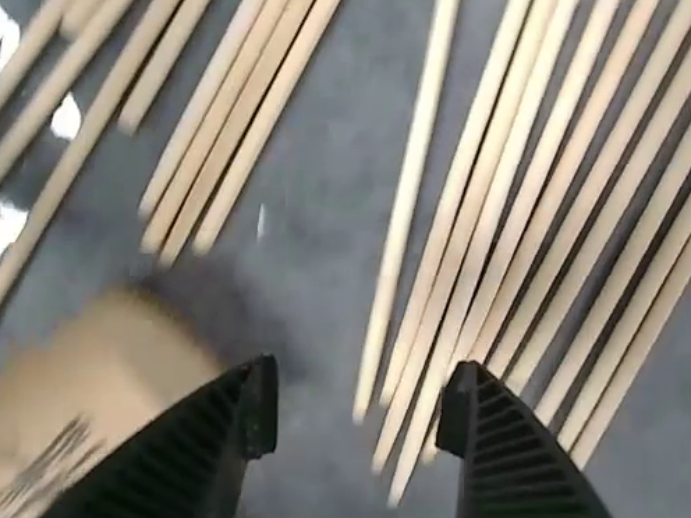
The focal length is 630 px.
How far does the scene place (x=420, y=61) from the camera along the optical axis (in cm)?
17.9

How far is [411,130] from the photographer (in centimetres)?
18.2

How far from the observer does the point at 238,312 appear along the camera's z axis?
0.650 feet

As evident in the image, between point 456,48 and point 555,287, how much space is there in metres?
0.079

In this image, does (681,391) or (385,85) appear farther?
(681,391)

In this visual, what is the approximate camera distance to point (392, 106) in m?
0.182

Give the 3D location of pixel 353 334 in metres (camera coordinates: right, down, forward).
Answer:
(0.002, 0.024, 0.201)

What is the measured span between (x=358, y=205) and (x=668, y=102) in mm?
92

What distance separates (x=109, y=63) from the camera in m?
0.177

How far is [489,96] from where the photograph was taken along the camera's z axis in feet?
0.587

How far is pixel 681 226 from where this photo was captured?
19.2 cm

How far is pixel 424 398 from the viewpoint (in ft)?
0.670

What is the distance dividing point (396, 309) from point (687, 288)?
9.0cm

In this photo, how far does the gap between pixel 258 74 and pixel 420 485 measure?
14.5 centimetres

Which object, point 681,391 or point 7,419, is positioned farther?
point 681,391

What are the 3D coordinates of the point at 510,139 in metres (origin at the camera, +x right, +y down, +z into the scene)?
(0.047, -0.034, 0.183)

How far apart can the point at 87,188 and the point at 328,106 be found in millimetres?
76

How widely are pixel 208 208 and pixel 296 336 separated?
4.9cm

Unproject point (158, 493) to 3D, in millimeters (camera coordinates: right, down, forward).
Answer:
(-27, 34, 90)

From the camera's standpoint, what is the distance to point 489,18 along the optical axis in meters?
0.177

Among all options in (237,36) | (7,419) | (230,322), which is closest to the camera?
(7,419)

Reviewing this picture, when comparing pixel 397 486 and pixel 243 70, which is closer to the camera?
pixel 243 70

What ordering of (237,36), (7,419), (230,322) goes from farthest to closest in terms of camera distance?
(230,322), (237,36), (7,419)
